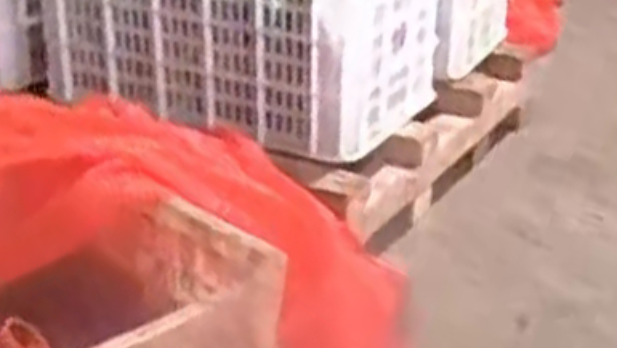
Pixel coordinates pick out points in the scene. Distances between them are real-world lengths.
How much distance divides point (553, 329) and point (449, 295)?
0.208 meters

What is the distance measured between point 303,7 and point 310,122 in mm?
149

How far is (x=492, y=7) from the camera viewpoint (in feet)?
5.806

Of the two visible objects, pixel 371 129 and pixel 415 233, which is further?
pixel 415 233

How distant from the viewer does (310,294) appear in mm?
1268

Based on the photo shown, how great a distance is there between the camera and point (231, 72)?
58.66 inches

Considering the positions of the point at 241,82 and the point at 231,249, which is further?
the point at 241,82

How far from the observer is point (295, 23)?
1404 mm

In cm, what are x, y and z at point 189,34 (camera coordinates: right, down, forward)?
(-15.3, -18.3, 150.8)

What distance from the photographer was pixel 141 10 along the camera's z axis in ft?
5.060

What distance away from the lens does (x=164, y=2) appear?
1516mm

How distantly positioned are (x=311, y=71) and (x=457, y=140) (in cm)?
29.6

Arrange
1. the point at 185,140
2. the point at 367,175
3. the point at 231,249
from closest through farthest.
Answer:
the point at 231,249 → the point at 185,140 → the point at 367,175

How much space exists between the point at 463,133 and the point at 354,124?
9.60 inches

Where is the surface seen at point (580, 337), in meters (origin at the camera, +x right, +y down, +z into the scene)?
(0.342, 0.206, 1.383)

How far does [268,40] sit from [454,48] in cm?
44.4

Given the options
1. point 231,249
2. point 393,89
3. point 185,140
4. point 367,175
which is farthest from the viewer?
point 393,89

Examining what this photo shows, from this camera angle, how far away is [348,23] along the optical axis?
1382 millimetres

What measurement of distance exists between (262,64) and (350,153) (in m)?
0.159

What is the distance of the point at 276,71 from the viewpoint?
1449 millimetres

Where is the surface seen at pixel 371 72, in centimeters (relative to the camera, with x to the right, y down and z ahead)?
(8.1, -13.1, 146.5)

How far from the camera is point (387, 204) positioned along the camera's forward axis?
5.311 feet
